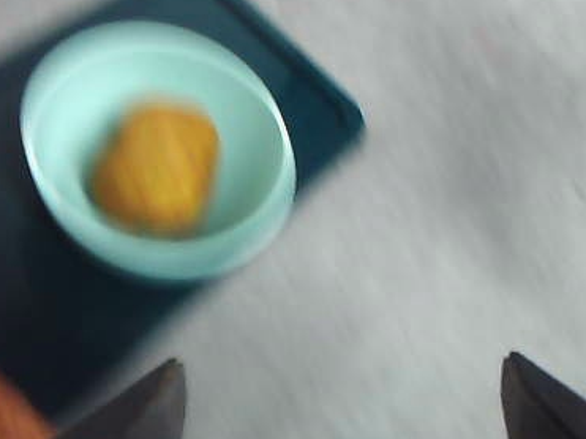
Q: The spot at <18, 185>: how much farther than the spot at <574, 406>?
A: 10.7 inches
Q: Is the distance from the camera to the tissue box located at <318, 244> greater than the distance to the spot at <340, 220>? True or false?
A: I can't tell, because I don't see any tissue box.
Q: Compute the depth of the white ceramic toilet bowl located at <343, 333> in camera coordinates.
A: The camera can't see the white ceramic toilet bowl from here.
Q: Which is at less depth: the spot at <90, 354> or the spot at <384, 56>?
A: The spot at <90, 354>
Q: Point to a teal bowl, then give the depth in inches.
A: <68, 92>, 14.2 inches
